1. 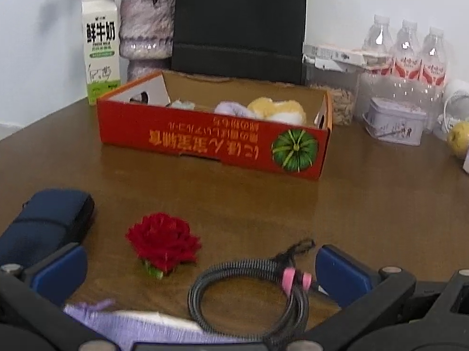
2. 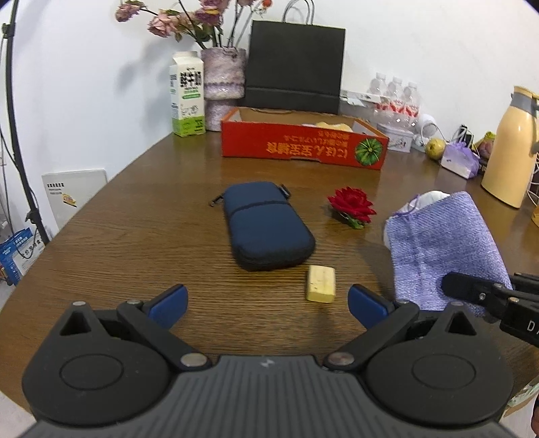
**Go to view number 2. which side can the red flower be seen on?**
right

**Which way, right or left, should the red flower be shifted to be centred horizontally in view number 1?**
right

